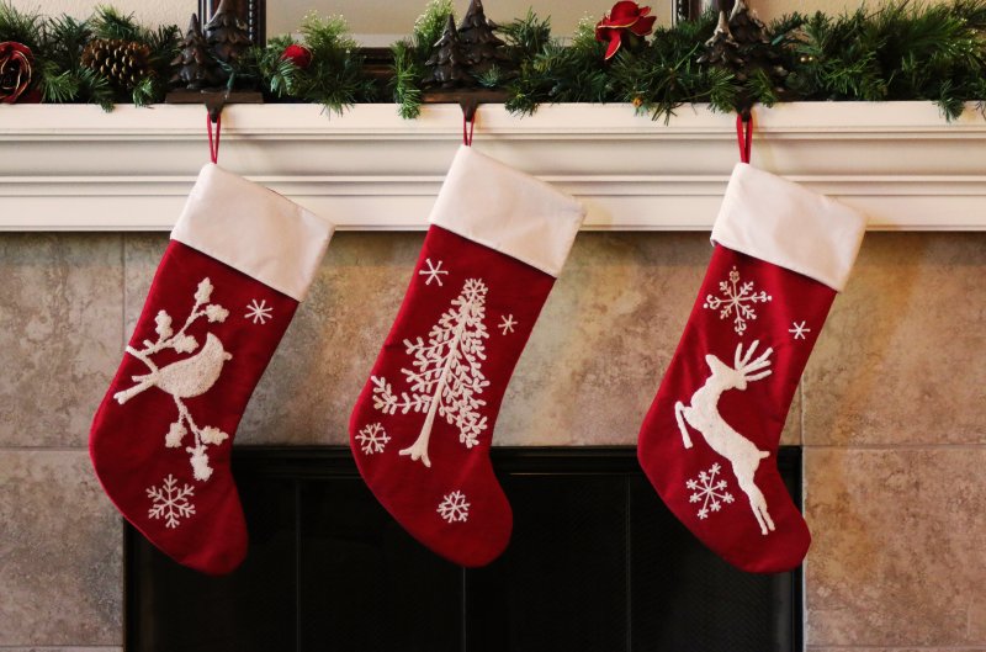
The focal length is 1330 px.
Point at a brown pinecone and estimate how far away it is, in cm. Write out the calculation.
Position in the image: (118, 61)
Endpoints: (83, 51), (149, 70)
Apparent span = √((149 − 83)² + (70 − 51)²) = 69 px
True span ≈ 7.8 cm
Depth = focal length × true span / apparent span = 1330 × 7.8 / 69 = 150.3 cm
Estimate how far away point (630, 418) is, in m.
1.601
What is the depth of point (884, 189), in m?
1.526
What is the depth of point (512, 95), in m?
1.493
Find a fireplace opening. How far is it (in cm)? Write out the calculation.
Position in the image: (436, 604)
Endpoints: (126, 570), (796, 574)
Apparent span = √((796 − 126)² + (574 − 570)²) = 670 px
True span ≈ 82.1 cm
Depth = focal length × true span / apparent span = 1330 × 82.1 / 670 = 163.0 cm
